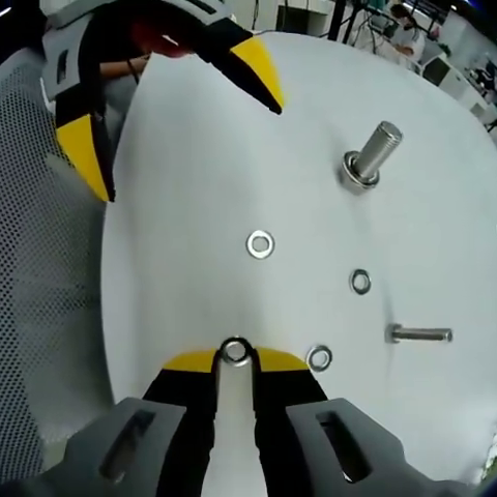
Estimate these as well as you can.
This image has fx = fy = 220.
1. How wide is the small washer located at (259, 235) from the gripper's point of view?
0.7 inches
2. What's the depth to the small washer located at (259, 235)?
About 5.9 inches.
